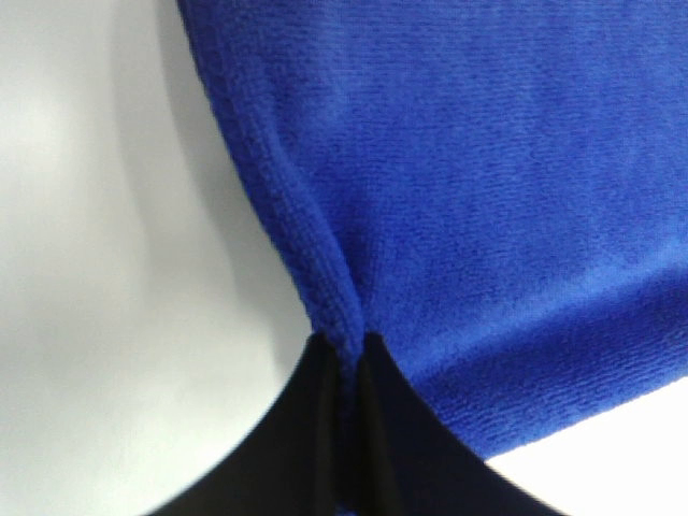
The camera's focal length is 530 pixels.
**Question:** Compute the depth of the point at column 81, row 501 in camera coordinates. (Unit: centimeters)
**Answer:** 12.5 cm

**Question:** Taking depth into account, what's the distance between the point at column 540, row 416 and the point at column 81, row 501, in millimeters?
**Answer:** 123 mm

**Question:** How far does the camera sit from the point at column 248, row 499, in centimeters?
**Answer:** 6.2 cm

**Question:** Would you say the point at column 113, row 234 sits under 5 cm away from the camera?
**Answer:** nope

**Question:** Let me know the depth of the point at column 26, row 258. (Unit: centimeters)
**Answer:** 10.7 cm

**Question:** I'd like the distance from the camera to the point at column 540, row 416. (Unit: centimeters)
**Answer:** 15.6 cm

